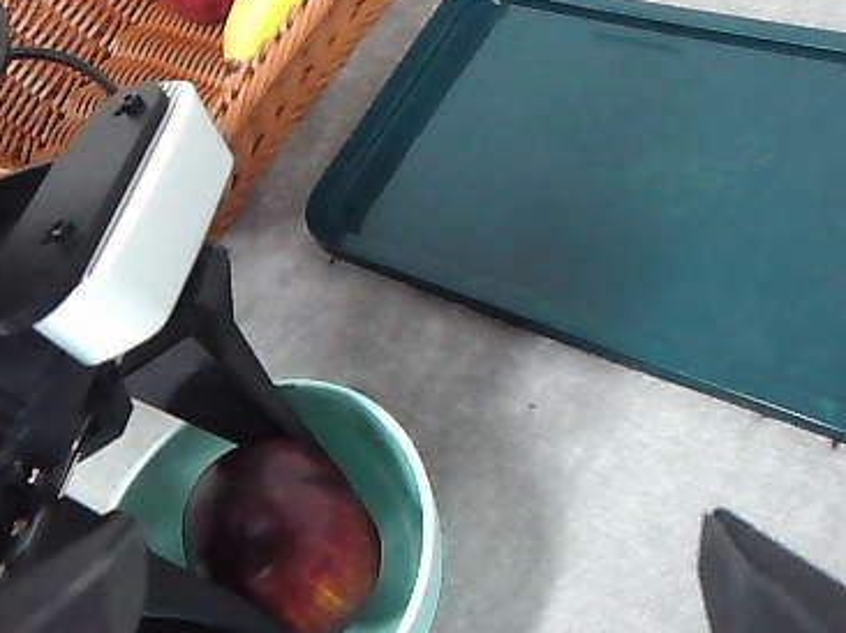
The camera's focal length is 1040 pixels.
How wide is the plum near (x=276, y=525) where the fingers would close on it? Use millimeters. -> About 61 mm.
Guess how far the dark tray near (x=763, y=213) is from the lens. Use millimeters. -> About 389 mm.
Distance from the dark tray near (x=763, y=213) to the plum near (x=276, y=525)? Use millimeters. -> About 217 mm.
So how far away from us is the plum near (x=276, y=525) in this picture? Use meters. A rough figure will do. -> About 0.29 m.
